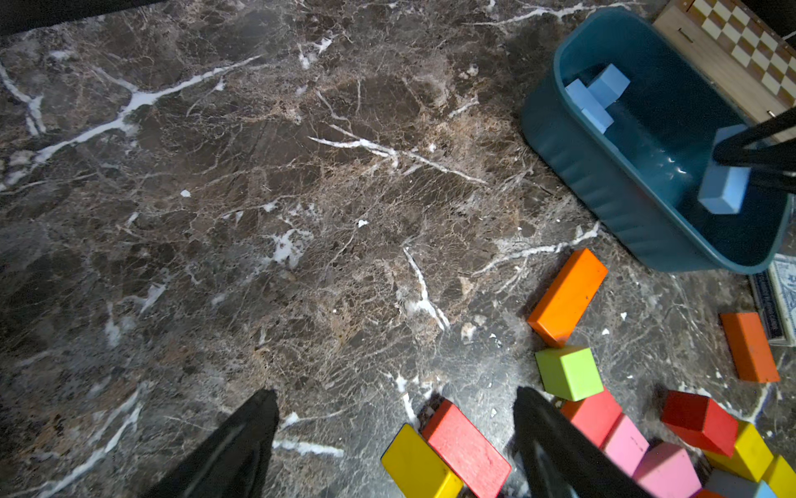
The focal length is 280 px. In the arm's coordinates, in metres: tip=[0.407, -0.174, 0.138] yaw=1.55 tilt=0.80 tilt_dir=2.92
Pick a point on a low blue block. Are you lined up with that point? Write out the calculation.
Low blue block: pixel (609, 85)
Where the gripper would land, going straight down: (359, 367)
Gap right in the image ≈ 0.255 m
Gap up in the image ≈ 0.257 m
Image right, in the arm's axes = (cos(yaw), sin(yaw)) = (cos(1.55), sin(1.55)) = (0.021, 1.000)
Image up, in the arm's axes = (-sin(yaw), cos(yaw)) = (-1.000, 0.021)
Move = gap right × image right + gap up × image up = 0.255 × (0.021, 1.000) + 0.257 × (-1.000, 0.021) = (-0.252, 0.260) m
New position = tip + move = (0.407, -0.174) + (-0.252, 0.260) = (0.155, 0.086) m
Distance to move = √((-0.252)² + 0.260²) = 0.362 m
Lined up (within 0.02 m)? 0.362 ≥ 0.02, so no
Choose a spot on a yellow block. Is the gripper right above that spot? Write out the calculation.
Yellow block: pixel (424, 478)
Where the gripper would land, going straight down: (359, 367)
Gap right in the image ≈ 0.041 m
Gap up in the image ≈ -0.060 m
Image right, in the arm's axes = (cos(yaw), sin(yaw)) = (cos(1.55), sin(1.55)) = (0.021, 1.000)
Image up, in the arm's axes = (-sin(yaw), cos(yaw)) = (-1.000, 0.021)
Move = gap right × image right + gap up × image up = 0.041 × (0.021, 1.000) + (-0.060) × (-1.000, 0.021) = (0.061, 0.040) m
New position = tip + move = (0.407, -0.174) + (0.061, 0.040) = (0.468, -0.134) m
Distance to move = √(0.061² + 0.040²) = 0.073 m
Lined up (within 0.02 m)? 0.073 ≥ 0.02, so no
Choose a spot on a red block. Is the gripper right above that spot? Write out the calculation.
Red block: pixel (695, 417)
Where the gripper would land, going straight down: (359, 367)
Gap right in the image ≈ 0.271 m
Gap up in the image ≈ -0.040 m
Image right, in the arm's axes = (cos(yaw), sin(yaw)) = (cos(1.55), sin(1.55)) = (0.021, 1.000)
Image up, in the arm's axes = (-sin(yaw), cos(yaw)) = (-1.000, 0.021)
Move = gap right × image right + gap up × image up = 0.271 × (0.021, 1.000) + (-0.040) × (-1.000, 0.021) = (0.046, 0.270) m
New position = tip + move = (0.407, -0.174) + (0.046, 0.270) = (0.453, 0.096) m
Distance to move = √(0.046² + 0.270²) = 0.274 m
Lined up (within 0.02 m)? 0.274 ≥ 0.02, so no
